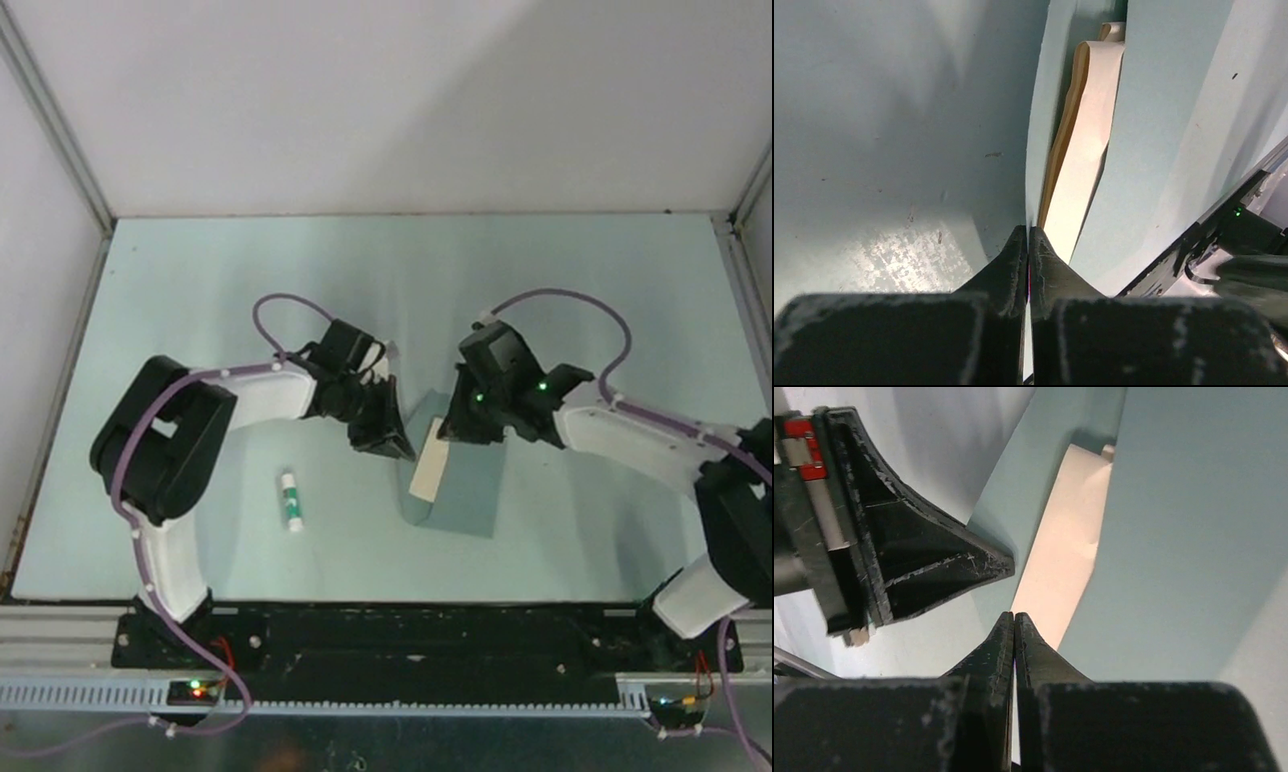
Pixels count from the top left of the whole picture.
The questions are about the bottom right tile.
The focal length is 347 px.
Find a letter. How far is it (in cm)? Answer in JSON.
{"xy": [1066, 559], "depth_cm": 20.8}
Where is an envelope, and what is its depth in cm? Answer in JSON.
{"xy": [1067, 535], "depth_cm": 20.1}
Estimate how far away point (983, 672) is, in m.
0.08
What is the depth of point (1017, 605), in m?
0.24
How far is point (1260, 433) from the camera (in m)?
0.14
